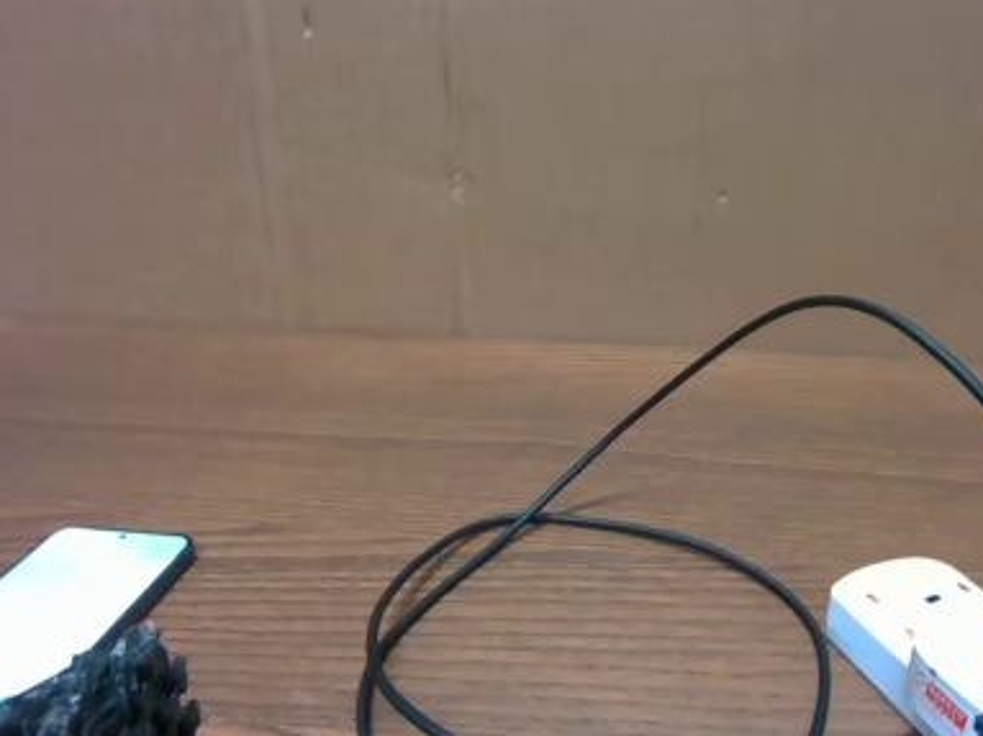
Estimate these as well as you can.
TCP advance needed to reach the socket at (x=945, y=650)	14.7 cm
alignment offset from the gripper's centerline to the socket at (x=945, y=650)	Right by 11.6 cm and down by 13.1 cm
